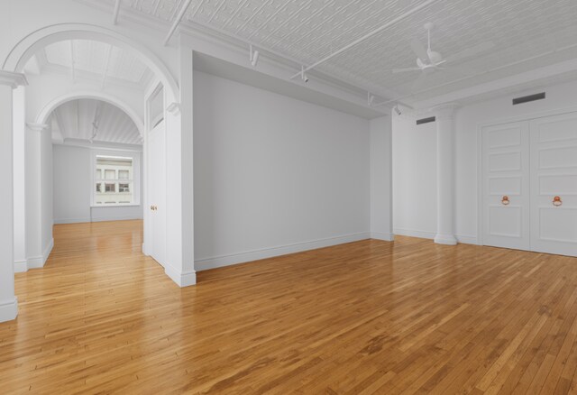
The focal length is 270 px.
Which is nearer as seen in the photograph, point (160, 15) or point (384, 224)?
point (160, 15)

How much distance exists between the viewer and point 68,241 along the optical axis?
6.99 metres

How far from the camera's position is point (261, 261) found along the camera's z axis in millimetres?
4883

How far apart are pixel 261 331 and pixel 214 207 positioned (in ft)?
8.37

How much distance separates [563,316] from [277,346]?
2.84 meters

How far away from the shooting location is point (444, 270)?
4.27m

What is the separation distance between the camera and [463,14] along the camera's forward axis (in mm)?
3600

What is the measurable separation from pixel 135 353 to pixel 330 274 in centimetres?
272

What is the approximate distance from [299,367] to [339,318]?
33.8 inches

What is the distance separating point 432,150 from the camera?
7.15 metres

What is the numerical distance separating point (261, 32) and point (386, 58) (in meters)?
2.28

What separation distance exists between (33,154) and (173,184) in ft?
9.01

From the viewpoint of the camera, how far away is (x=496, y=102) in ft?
20.0

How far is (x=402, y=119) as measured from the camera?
7.68 m

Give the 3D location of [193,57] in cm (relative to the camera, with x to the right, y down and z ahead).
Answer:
(-137, -202, 390)

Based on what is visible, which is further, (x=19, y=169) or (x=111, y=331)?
(x=19, y=169)

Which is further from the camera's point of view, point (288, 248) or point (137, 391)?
point (288, 248)

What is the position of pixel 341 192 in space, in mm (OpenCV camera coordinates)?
(1280, -120, 6559)

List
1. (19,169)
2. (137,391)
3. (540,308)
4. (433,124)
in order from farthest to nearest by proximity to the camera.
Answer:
(433,124) > (19,169) > (540,308) > (137,391)

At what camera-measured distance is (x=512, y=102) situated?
5.85 metres

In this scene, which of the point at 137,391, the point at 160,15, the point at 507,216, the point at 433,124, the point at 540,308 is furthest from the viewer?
the point at 433,124

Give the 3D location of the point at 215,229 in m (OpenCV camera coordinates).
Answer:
(-1.22, 0.54, 4.53)

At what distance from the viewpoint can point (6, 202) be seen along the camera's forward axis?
259 centimetres
